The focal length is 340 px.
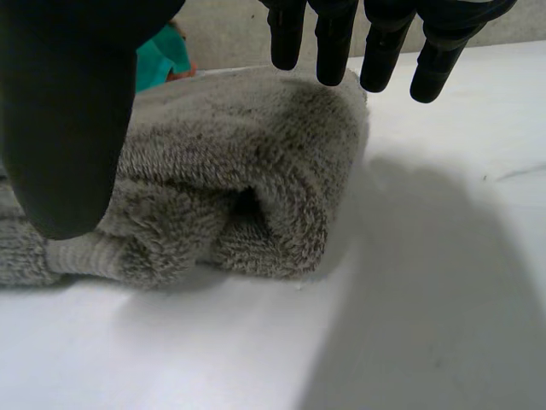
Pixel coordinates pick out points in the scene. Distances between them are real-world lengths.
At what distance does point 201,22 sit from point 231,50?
3.76 inches

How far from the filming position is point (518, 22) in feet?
1.71

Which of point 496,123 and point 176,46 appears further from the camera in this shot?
point 176,46

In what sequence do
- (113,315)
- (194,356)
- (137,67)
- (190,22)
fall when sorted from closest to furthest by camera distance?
(194,356), (113,315), (137,67), (190,22)

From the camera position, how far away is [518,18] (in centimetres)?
51.9

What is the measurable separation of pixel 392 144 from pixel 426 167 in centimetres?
3.8

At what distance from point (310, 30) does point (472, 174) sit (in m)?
0.60

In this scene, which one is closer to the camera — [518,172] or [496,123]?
[518,172]

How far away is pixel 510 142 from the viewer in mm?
197

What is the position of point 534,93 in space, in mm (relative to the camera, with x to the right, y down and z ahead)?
(215, -88, 270)

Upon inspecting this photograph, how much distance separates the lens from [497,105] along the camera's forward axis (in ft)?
0.84

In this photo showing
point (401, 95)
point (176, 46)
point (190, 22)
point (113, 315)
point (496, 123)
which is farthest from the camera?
point (190, 22)

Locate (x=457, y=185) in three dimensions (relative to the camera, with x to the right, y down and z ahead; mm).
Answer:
(94, -8, 168)

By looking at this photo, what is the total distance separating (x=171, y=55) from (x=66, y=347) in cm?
59.8

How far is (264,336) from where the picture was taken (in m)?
0.12

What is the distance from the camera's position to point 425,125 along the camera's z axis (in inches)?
9.38

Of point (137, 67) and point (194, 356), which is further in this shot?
point (137, 67)

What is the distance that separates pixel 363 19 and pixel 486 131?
19.51 inches

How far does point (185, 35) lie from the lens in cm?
80.2

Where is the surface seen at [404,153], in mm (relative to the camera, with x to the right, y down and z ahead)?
(83, -30, 207)

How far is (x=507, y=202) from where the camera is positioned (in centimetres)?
14.9

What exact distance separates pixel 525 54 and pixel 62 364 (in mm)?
568

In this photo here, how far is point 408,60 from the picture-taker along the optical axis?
1.663 feet
